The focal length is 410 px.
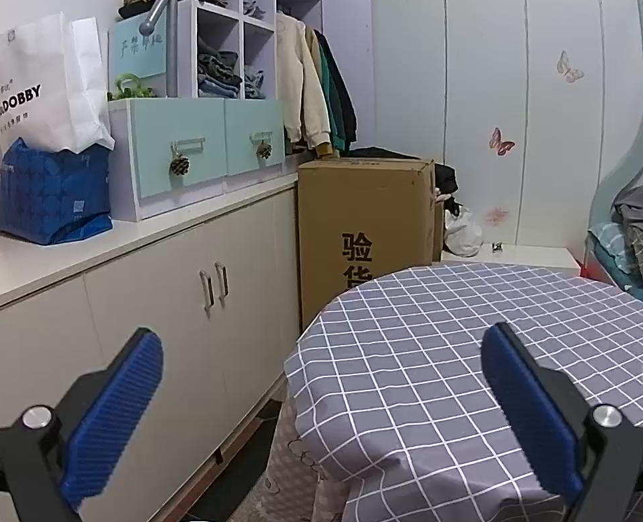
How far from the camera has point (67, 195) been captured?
752 mm

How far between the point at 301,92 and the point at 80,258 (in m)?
1.096

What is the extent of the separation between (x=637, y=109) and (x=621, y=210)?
0.529m

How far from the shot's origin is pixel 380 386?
0.449 metres

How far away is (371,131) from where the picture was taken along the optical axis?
1897mm

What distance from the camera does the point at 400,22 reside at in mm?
1732

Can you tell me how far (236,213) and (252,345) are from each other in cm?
44.1

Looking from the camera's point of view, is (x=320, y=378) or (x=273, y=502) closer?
(x=320, y=378)

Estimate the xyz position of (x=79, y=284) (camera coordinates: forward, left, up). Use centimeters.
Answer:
(65.2, 43.7, -5.2)

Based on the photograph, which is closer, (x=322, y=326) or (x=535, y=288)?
(x=322, y=326)

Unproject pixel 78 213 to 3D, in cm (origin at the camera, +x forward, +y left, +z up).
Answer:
(79.4, 53.9, 9.3)

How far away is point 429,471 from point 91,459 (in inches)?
12.73

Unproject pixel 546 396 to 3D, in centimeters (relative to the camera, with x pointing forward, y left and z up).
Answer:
(8.1, -5.1, -3.2)

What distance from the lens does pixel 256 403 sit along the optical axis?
135.2 centimetres

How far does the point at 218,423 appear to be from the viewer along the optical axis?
1132 millimetres

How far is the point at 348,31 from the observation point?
1756mm

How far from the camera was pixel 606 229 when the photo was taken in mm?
1586

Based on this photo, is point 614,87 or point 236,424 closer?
point 236,424

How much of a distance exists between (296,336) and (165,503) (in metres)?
0.847

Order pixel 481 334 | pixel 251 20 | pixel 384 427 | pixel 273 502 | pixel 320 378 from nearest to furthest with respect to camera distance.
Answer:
pixel 384 427 < pixel 320 378 < pixel 481 334 < pixel 273 502 < pixel 251 20

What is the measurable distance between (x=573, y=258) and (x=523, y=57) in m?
1.019

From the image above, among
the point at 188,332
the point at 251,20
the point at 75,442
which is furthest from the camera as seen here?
the point at 251,20

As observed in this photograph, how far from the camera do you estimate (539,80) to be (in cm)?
160.3
